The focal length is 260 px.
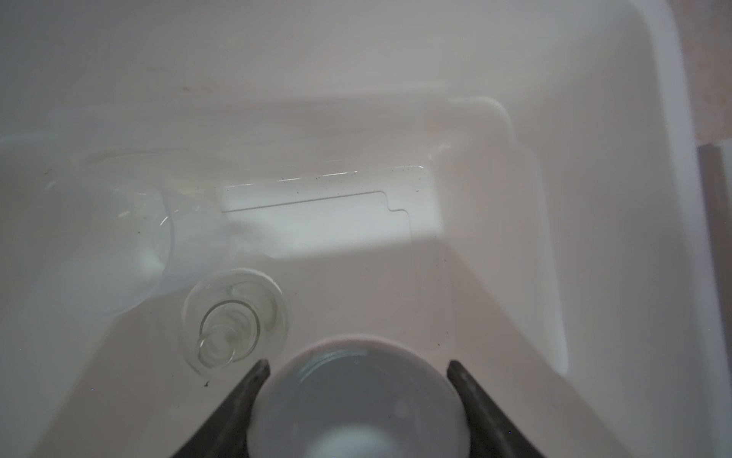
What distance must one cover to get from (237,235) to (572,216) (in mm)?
240

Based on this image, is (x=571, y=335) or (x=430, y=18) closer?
(x=430, y=18)

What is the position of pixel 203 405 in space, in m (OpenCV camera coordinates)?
(-0.133, 0.145, 0.223)

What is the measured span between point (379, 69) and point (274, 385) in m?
0.12

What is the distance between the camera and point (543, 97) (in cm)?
13.2

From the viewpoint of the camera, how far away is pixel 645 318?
105 mm

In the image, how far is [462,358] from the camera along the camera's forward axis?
0.23m

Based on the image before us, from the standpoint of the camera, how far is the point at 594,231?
11.9 cm

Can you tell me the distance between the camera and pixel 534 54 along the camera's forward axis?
0.12 m

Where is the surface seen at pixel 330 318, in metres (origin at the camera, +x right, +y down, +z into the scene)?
(-0.024, 0.079, 0.241)

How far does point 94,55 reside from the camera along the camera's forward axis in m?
0.09

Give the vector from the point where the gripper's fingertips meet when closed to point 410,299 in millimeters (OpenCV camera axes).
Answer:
(54, 15, 159)

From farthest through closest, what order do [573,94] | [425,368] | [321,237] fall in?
[321,237] > [573,94] > [425,368]

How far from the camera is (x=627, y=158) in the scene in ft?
0.34

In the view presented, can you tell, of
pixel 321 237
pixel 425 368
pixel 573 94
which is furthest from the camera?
pixel 321 237

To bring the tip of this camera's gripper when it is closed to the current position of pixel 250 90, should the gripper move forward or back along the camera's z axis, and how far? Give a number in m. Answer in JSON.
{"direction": "forward", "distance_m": 0.024}

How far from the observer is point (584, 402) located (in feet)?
0.43

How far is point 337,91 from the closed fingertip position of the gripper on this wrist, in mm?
120

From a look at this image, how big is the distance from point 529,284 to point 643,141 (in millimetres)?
85

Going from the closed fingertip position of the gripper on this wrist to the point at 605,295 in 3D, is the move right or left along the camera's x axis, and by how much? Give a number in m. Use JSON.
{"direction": "right", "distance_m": 0.115}

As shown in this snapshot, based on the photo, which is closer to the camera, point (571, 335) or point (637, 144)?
point (637, 144)

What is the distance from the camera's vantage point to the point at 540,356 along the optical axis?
0.502ft

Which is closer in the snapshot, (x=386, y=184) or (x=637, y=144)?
(x=637, y=144)

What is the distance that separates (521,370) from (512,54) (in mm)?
173

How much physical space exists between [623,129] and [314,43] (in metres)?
0.13

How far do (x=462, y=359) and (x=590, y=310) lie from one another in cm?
12.9

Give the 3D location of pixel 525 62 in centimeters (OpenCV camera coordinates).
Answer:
(8.3, -7.6, 12.5)
